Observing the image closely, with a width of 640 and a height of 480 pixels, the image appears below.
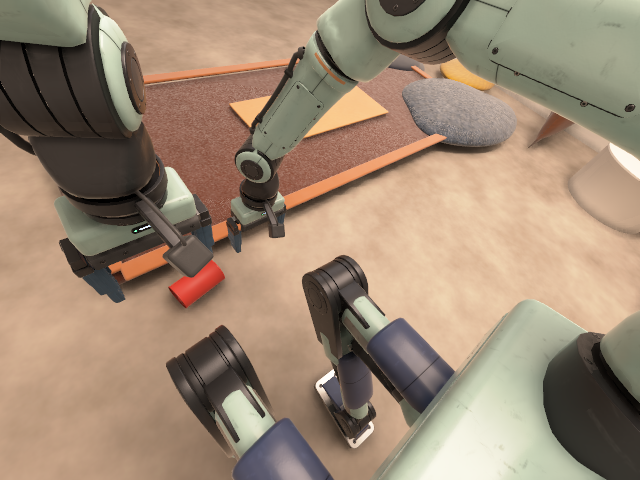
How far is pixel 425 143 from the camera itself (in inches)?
50.32

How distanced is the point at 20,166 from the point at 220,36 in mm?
1271

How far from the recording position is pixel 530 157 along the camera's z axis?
159.7cm

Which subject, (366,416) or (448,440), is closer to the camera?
(448,440)

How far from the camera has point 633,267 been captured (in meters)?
1.23

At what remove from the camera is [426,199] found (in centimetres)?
118.6

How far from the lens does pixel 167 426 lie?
0.58m

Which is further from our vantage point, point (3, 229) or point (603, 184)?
point (603, 184)

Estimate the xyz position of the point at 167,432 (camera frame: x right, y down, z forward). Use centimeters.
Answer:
(-32.0, 40.4, 58.0)

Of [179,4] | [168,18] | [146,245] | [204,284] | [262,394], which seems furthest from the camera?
[179,4]

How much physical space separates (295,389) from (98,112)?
2.253ft

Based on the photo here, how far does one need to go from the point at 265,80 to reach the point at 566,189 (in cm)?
166.6

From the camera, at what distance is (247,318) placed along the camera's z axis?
0.75m

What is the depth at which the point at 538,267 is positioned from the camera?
1.10m

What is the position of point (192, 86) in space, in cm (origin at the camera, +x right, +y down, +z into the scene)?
(-54.0, -65.0, 117.0)

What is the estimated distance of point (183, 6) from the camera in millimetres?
1730

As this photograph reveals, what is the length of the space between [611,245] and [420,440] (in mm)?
1689

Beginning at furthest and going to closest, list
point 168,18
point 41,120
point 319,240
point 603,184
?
point 168,18 > point 603,184 > point 319,240 > point 41,120

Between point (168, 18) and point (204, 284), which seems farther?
point (168, 18)

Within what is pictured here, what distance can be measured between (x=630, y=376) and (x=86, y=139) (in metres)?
0.37

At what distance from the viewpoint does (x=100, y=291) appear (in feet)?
0.91

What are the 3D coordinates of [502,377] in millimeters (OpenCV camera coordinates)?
(149, 112, 226)

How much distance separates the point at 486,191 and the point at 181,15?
2.00 metres
